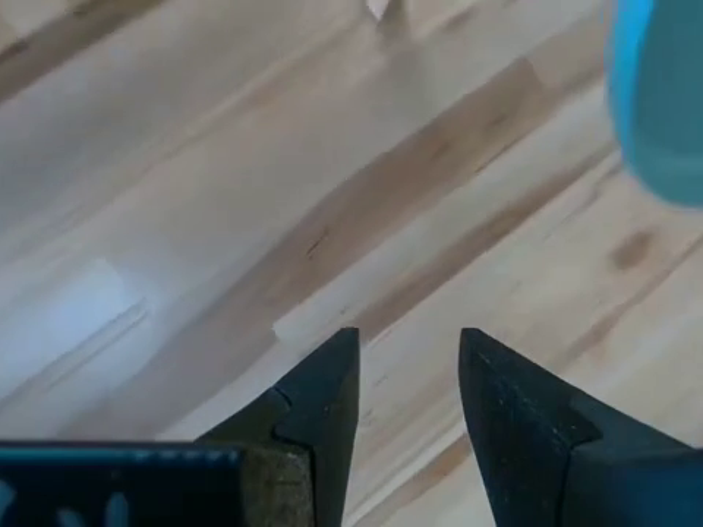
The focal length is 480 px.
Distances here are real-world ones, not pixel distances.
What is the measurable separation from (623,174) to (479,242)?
115mm

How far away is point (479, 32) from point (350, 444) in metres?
0.282

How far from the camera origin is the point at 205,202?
27.5cm

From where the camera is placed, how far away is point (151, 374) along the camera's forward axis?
0.902 feet

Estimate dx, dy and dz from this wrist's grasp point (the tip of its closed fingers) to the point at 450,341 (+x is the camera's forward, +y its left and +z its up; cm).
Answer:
(19.3, -4.9, -3.0)

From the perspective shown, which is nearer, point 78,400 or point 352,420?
point 352,420

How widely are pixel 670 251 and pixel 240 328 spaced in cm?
29.7

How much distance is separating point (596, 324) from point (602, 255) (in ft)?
0.156

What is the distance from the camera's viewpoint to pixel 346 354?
88 millimetres

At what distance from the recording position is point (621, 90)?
5.09 inches

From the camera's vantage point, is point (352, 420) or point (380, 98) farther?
point (380, 98)

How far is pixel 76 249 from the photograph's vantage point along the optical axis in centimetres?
26.6

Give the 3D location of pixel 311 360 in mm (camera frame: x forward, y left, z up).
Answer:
(85, 7, -17)

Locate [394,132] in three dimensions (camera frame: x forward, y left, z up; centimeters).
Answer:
(29.0, -2.7, 8.0)

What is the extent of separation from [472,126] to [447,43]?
5.3cm

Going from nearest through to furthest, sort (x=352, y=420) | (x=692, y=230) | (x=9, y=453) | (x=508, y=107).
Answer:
(x=9, y=453), (x=352, y=420), (x=508, y=107), (x=692, y=230)

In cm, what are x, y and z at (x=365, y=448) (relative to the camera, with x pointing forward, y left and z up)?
(29.7, -0.9, -11.7)

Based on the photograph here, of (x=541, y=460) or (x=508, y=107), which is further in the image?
(x=508, y=107)

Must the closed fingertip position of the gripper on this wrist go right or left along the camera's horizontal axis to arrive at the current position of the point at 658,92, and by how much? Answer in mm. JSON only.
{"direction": "right", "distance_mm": 70}

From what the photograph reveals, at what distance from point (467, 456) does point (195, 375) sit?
0.181m

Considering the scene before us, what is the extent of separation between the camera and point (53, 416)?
0.268m

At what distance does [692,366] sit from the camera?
1.087 ft

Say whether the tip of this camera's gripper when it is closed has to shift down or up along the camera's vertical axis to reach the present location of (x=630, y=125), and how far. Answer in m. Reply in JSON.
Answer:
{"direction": "up", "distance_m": 0.061}

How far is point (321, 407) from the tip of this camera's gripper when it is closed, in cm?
4.6

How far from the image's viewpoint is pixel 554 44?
30.3cm

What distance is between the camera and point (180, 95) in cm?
27.0

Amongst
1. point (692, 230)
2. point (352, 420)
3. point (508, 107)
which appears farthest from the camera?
point (692, 230)
